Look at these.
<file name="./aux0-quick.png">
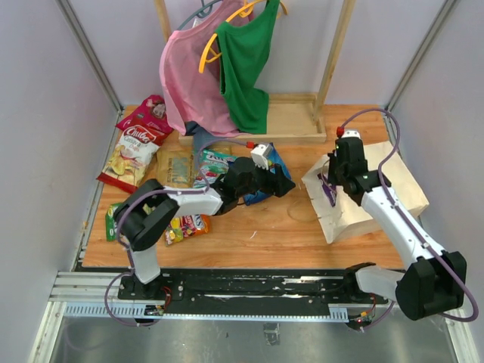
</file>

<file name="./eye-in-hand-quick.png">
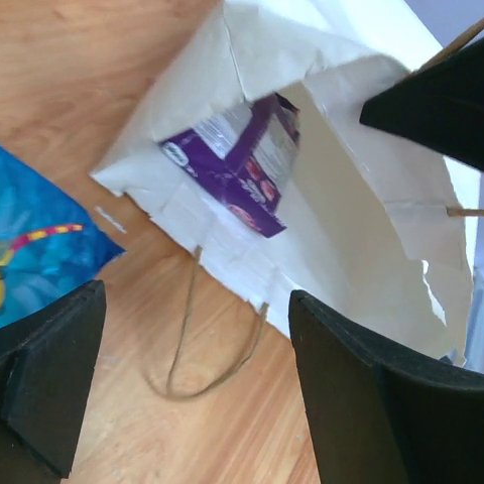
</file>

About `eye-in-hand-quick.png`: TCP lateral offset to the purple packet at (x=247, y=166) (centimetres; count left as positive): -3.7
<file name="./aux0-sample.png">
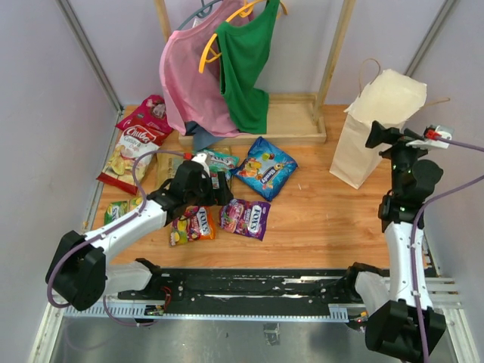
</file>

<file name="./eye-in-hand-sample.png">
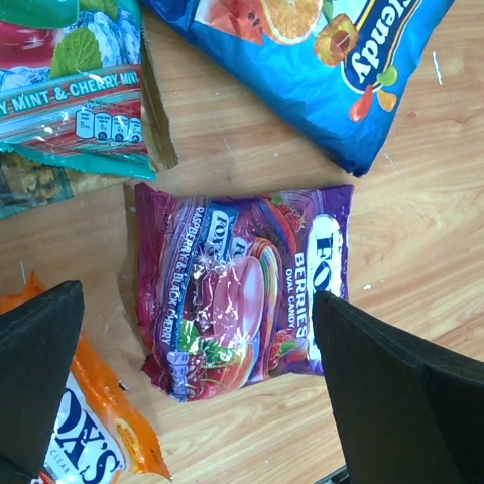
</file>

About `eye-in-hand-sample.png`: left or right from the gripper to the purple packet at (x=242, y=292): right
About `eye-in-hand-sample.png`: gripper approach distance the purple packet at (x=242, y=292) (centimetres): 3.9
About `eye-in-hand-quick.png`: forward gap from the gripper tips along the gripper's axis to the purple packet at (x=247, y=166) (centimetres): 17.0
